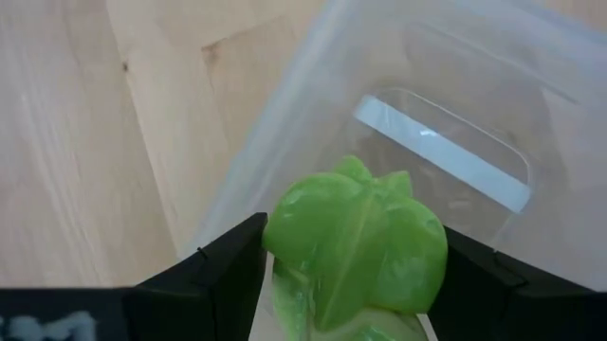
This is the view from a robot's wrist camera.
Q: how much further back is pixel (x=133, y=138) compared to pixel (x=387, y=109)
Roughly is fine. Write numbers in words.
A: Three centimetres.
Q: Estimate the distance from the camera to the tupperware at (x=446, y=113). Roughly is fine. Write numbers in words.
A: Thirteen centimetres.
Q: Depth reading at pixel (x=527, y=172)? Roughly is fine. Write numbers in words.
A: Thirteen centimetres.
